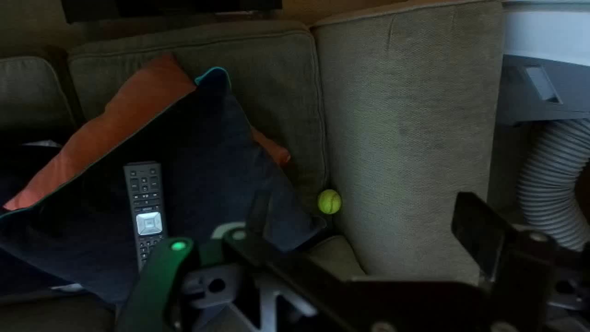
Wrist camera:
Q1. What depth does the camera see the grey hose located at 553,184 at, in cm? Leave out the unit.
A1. 84.1

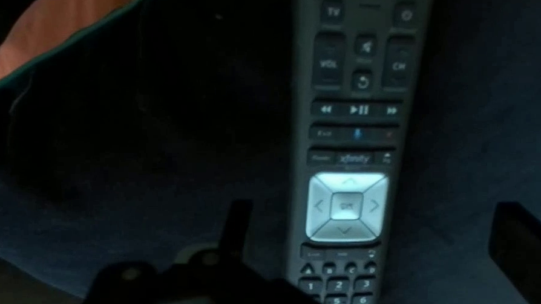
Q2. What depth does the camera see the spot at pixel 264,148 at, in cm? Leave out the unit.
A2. 19.2

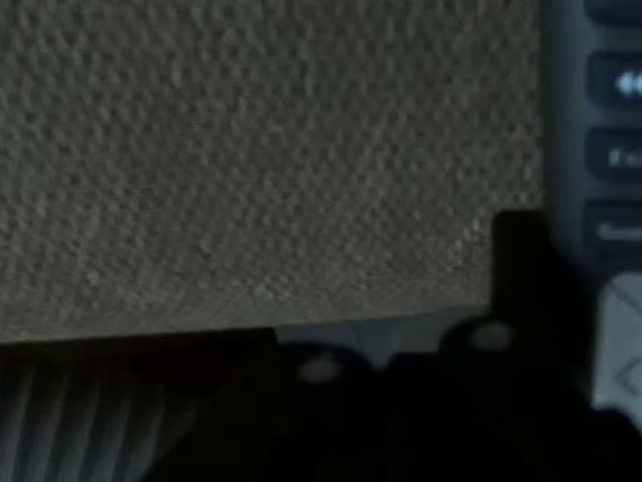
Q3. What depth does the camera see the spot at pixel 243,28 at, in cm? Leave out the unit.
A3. 16.7

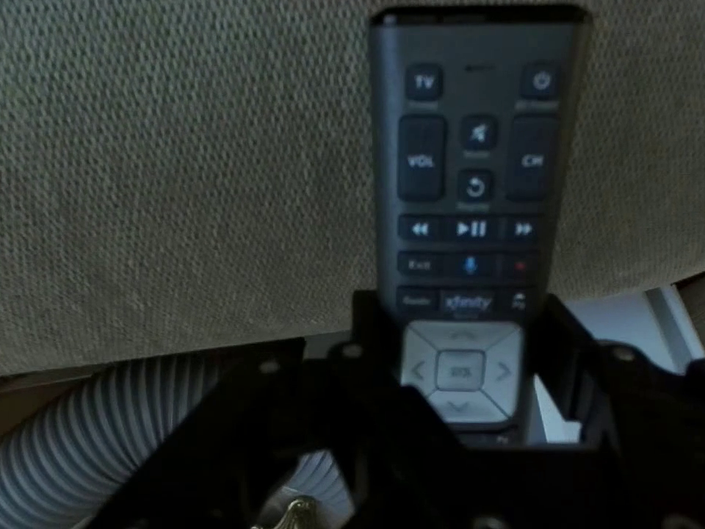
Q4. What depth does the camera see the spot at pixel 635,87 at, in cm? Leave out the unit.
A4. 20.8

